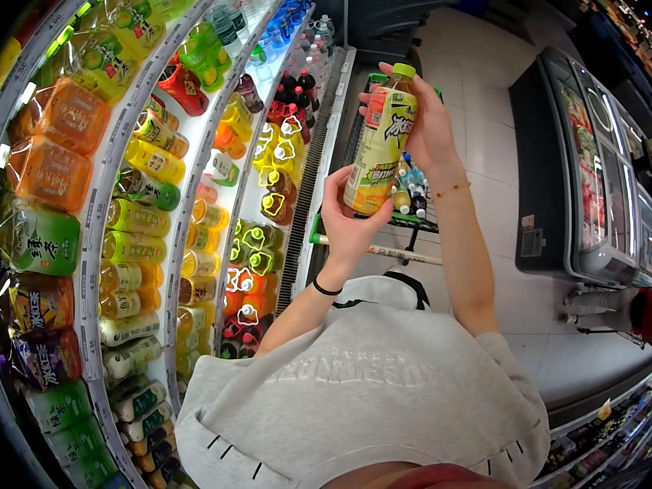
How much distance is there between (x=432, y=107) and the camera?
260 millimetres

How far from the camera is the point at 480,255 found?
33.4 cm

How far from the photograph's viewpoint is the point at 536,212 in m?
1.509

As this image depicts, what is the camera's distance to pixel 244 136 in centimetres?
81.4

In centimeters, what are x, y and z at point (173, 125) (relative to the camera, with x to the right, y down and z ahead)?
(-41.4, -32.0, 53.0)

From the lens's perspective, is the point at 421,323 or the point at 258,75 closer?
the point at 421,323

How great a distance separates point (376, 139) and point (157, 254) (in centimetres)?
52.8

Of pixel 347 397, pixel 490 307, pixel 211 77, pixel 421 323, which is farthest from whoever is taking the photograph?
pixel 211 77

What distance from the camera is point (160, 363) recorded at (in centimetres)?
52.3

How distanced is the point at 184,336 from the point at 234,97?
0.800m

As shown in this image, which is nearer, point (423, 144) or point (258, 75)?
point (423, 144)

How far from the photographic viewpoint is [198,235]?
2.295ft

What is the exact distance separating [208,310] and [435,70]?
2683 mm

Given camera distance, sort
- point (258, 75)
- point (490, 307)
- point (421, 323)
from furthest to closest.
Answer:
point (258, 75), point (421, 323), point (490, 307)

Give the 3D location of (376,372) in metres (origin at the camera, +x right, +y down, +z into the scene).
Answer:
(0.061, 0.157, 0.275)

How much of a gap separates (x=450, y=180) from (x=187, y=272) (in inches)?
27.53

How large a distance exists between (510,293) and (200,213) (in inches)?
83.45

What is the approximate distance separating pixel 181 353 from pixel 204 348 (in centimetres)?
11.3

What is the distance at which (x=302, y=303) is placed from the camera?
40.5 centimetres

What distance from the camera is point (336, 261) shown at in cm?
37.4

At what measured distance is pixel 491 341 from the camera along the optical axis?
0.282m

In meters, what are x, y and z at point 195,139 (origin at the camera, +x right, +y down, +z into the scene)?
(-0.347, -0.274, 0.553)

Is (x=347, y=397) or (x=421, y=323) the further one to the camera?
(x=421, y=323)
